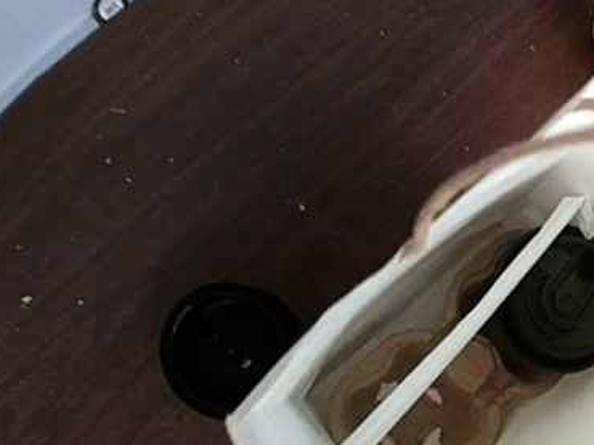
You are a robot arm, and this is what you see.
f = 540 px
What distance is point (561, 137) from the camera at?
~0.152 meters

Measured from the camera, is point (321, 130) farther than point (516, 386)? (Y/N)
Y

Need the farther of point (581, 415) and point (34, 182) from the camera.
point (34, 182)

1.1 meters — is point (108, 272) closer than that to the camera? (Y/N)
Y

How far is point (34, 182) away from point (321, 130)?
~0.266 meters

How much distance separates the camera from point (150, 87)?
~0.478 meters

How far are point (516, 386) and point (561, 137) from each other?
~0.245 meters

